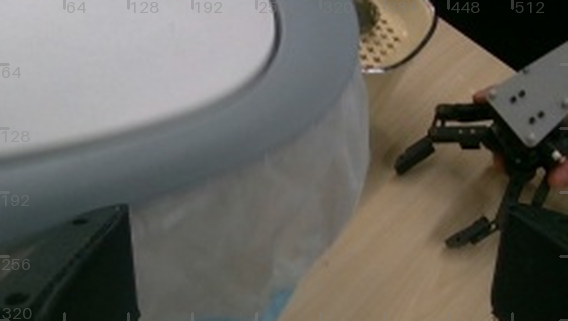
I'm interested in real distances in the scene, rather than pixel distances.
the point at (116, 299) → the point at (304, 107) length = 2.8 inches.
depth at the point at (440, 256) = 16.5 inches.
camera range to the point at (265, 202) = 5.9 inches.
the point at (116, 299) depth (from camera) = 3.4 inches.
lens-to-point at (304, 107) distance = 5.3 inches.
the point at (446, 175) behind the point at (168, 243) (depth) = 13.8 inches.
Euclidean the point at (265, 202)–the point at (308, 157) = 0.8 inches.
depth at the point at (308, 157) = 6.1 inches.
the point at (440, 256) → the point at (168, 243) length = 13.3 inches.
